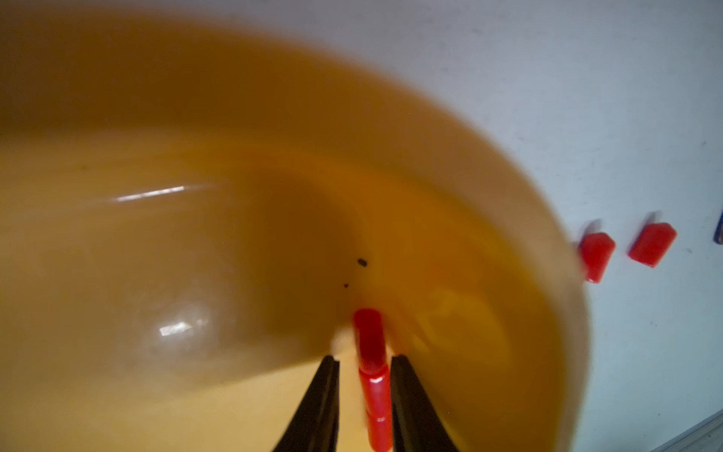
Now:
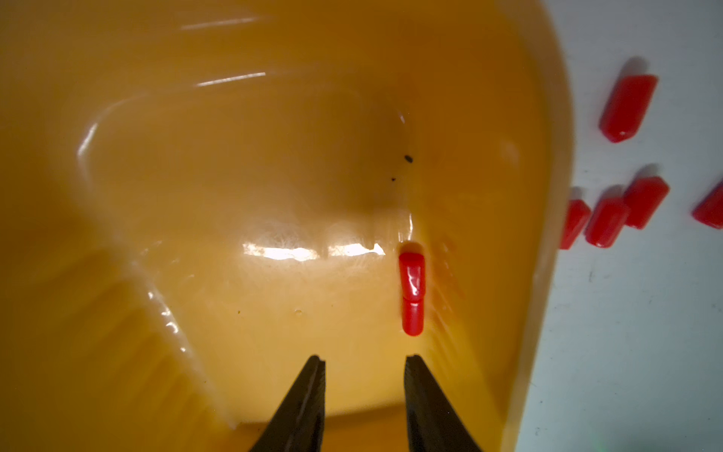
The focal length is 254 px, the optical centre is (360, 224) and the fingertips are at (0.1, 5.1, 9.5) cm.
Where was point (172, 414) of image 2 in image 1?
out of view
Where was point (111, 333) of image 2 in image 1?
out of view
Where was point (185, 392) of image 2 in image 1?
out of view
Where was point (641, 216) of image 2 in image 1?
[597, 271]
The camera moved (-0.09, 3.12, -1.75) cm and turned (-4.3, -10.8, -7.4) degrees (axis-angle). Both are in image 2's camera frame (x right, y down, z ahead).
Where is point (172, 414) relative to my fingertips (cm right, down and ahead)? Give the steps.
In image 1: out of view, so can't triangulate
Estimated depth ≈ 13.9 cm
Right of the camera ≈ -10.3 cm
Down from the camera ≈ 9.8 cm
From the fingertips = (right, down, depth) - fingertips = (-10.3, 9.8, 13.9) - (0.1, 5.1, 9.5) = (-10.4, 4.7, 4.4) cm
Is that point where the fingertips would close? no
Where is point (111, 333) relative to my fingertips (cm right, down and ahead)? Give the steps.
In image 1: out of view, so can't triangulate
Estimated depth ≈ 11.3 cm
Right of the camera ≈ -11.1 cm
Down from the camera ≈ 4.5 cm
From the fingertips = (right, down, depth) - fingertips = (-11.1, 4.5, 11.3) - (0.1, 5.1, 9.5) = (-11.2, -0.6, 1.8) cm
Is that point where the fingertips would close? no
